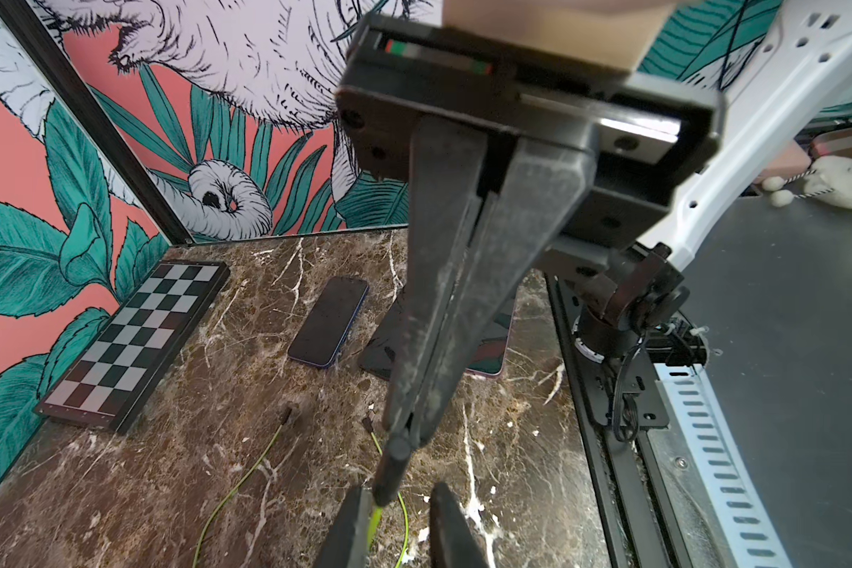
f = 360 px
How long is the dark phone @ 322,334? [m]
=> It comes to about 0.146 metres.
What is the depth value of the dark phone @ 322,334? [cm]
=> Somewhere near 51.3 centimetres.
